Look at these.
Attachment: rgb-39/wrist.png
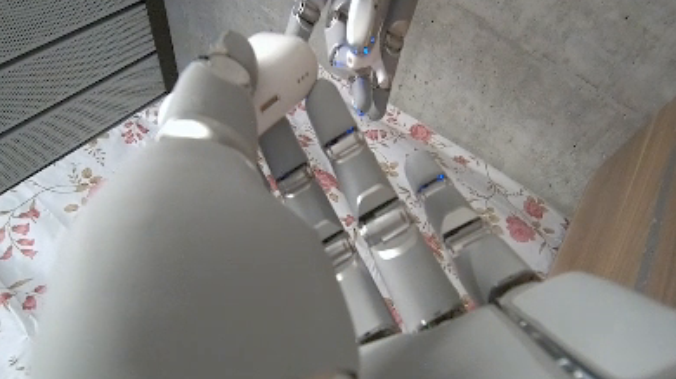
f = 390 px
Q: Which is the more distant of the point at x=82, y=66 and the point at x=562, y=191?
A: the point at x=82, y=66
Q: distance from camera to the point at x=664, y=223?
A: 48.4 centimetres
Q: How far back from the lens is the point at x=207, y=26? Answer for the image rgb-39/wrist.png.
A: 148.1 centimetres
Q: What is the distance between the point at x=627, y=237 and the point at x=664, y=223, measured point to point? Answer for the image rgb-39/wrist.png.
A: 6.4 centimetres
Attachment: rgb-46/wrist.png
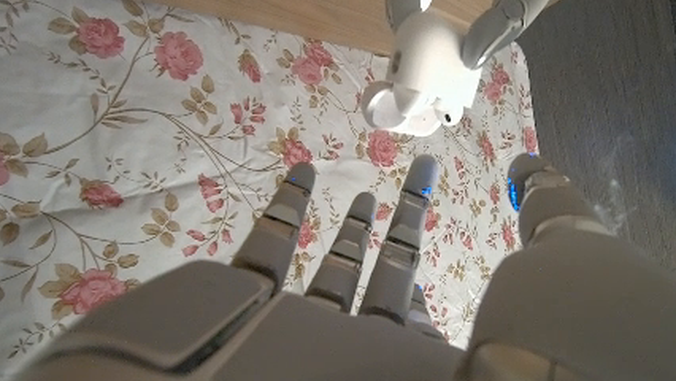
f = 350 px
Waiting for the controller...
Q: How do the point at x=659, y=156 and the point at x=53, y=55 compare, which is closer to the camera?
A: the point at x=53, y=55
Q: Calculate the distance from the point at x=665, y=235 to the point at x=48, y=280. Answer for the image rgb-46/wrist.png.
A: 203.1 centimetres
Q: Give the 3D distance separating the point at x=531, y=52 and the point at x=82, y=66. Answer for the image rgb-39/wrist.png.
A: 145.1 centimetres
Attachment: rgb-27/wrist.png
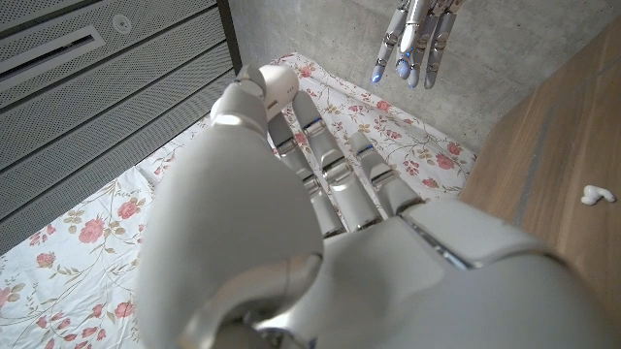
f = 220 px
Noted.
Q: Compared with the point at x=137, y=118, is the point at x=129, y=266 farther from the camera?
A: no
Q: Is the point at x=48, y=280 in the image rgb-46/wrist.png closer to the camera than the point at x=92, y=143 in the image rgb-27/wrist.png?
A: yes
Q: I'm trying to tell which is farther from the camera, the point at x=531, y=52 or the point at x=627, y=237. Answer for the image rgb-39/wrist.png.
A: the point at x=531, y=52
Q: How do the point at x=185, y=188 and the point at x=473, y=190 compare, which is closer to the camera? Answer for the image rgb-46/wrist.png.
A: the point at x=185, y=188
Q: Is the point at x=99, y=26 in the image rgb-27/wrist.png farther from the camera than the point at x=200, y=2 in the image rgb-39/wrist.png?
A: no
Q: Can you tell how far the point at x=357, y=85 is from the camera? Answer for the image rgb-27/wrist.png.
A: 105.7 centimetres
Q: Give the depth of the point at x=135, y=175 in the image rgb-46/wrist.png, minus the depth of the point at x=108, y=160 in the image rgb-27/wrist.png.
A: -72.2 centimetres
